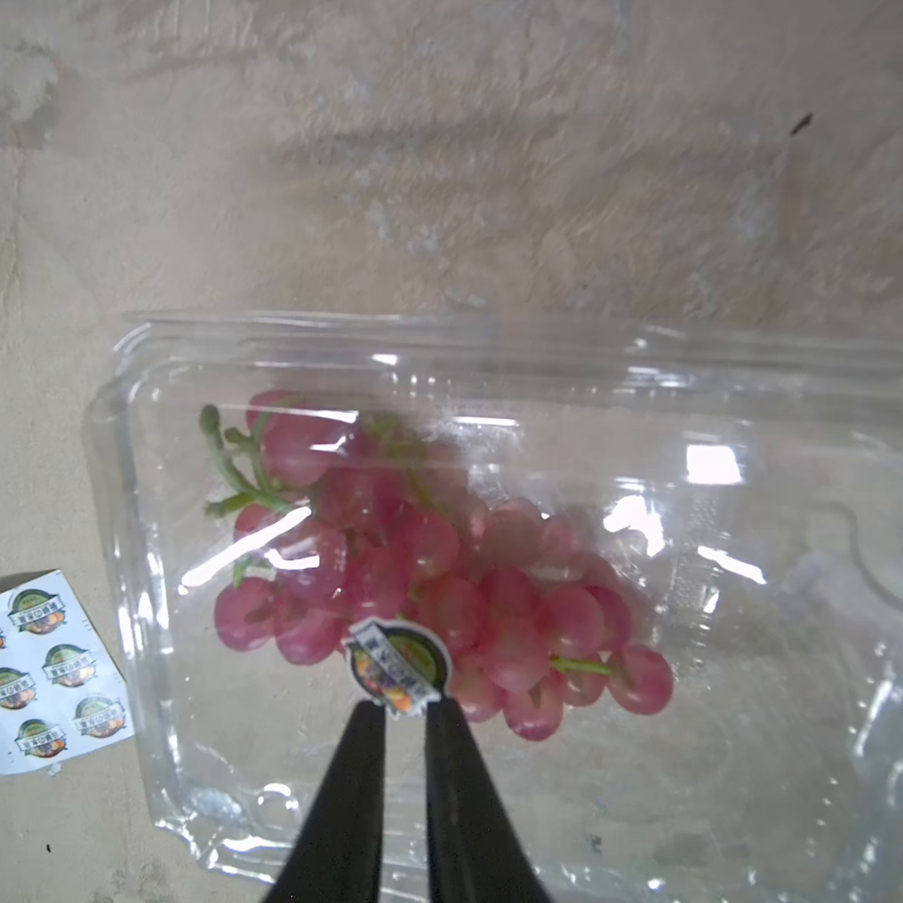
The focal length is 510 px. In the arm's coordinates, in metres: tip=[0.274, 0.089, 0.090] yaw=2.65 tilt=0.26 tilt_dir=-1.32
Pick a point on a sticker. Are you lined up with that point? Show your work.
Sticker: at (398, 667)
Spot straight below the gripper: (418, 697)
Error right in the image ≈ -0.005 m
Error up in the image ≈ 0.007 m
Image right, in the arm's axes = (cos(yaw), sin(yaw)) = (cos(2.65), sin(2.65)) = (-0.882, 0.472)
Image up, in the arm's axes = (-sin(yaw), cos(yaw)) = (-0.472, -0.882)
Move = error right · image right + error up · image up = -0.005 · (-0.882, 0.472) + 0.007 · (-0.472, -0.882) = (0.001, -0.009) m
Target = tip + move = (0.274, 0.089) + (0.001, -0.009) = (0.275, 0.080) m
Distance to move = √(0.001² + (-0.009)²) = 0.009 m
Lined up (within 0.02 m)? 0.009 < 0.02, so yes
